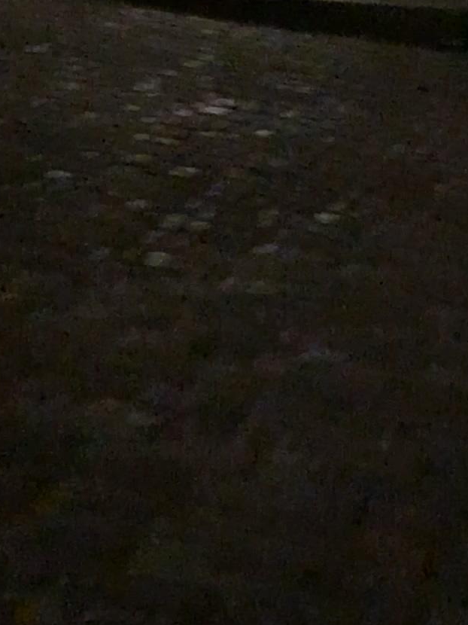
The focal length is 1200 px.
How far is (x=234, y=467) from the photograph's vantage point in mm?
2317

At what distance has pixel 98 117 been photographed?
4.24 metres

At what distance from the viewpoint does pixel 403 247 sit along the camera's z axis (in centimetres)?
319

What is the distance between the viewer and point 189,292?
2990mm

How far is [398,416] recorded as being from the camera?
246 cm

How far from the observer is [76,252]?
3205 mm

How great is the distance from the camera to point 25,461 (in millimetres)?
2341

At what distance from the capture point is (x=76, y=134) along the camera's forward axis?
4.08 m

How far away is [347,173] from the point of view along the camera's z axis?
3704 mm
